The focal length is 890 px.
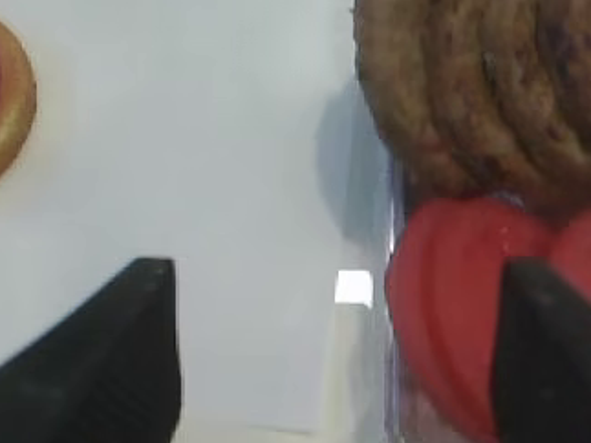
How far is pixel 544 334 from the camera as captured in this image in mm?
96

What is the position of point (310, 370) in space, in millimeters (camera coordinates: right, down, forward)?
(5, 53, 327)

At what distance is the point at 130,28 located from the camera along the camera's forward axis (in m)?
0.39

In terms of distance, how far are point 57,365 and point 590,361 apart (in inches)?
2.05

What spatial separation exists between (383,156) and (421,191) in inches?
1.91

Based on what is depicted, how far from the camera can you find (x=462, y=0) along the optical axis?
0.979 ft

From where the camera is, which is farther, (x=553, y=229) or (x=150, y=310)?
(x=553, y=229)

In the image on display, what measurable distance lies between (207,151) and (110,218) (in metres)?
0.05

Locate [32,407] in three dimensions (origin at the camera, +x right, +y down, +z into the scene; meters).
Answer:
(-0.023, 0.016, 0.082)

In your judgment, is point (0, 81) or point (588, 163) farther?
point (0, 81)

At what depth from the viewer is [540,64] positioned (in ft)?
0.95

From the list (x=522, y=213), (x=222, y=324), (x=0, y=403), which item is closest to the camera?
(x=0, y=403)

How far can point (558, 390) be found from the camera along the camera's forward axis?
0.09 m

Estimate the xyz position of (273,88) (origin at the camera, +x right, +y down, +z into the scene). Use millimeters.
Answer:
(-9, -55, 366)

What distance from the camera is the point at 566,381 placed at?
0.09 m

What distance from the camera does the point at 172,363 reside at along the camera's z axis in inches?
4.74

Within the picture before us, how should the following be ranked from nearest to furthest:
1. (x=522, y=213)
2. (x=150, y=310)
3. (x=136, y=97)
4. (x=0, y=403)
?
(x=0, y=403) → (x=150, y=310) → (x=522, y=213) → (x=136, y=97)

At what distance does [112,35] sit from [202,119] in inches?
2.35

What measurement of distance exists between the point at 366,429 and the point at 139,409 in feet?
0.72

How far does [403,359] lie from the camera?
273 millimetres

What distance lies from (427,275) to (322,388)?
73 mm

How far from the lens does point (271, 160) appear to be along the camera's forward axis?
0.36 m

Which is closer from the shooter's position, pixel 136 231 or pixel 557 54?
pixel 557 54
